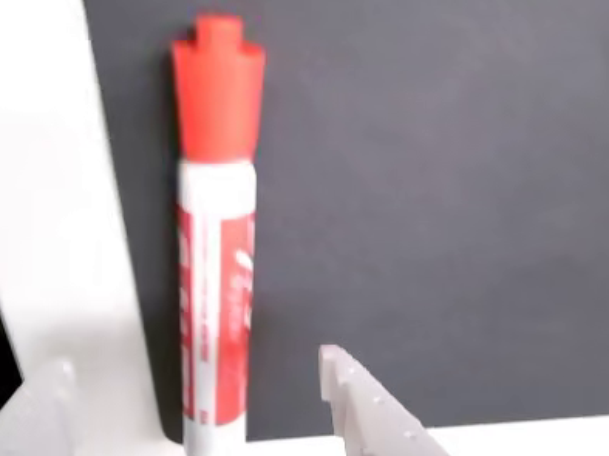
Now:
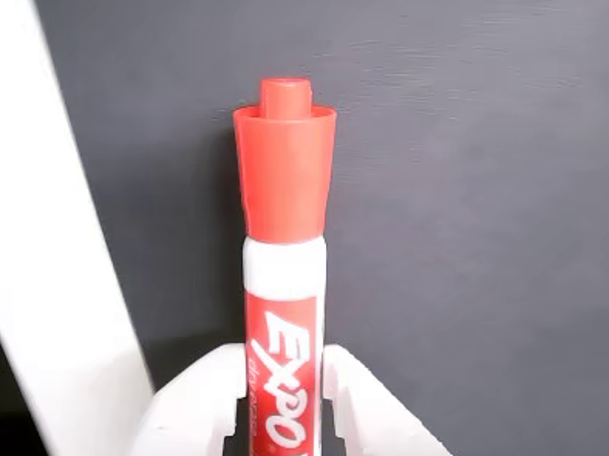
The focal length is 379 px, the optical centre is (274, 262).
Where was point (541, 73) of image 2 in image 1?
[520, 36]
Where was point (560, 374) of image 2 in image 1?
[493, 307]
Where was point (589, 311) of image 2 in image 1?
[523, 254]
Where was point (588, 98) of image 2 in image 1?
[552, 64]
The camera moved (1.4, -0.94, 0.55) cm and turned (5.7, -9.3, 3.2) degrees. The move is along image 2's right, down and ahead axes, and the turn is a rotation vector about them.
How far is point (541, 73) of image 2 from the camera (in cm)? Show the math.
In image 1: (520, 36)
Lens distortion: small
Without the rotation = (520, 36) rotated by (-5.7, 9.3, -3.2) degrees = (586, 45)
Disparity in x = 586 - 541 = 45 px
Pixels from centre = 586 - 274 = 312 px
Depth = (focal length * move right - pixels from centre * move ahead) / disparity = (379 * 1.4 - 312 * 0.55) / 45 = (530.6 - 171.6) / 45 = 359 / 45 = 8.0 cm
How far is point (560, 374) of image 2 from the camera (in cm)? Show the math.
In image 1: (493, 307)
Lens distortion: small
Without the rotation = (493, 307) rotated by (-5.7, 9.3, -3.2) degrees = (593, 338)
Disparity in y = 338 - 374 = -36 px
Pixels from centre = 338 - 262 = 76 px
Depth = (focal length * move down - pixels from centre * move ahead) / disparity = (379 * (-0.94) - 76 * 0.55) / (-36) = (-356.26 - 41.8) / (-36) = -398.06 / (-36) = 11.1 cm
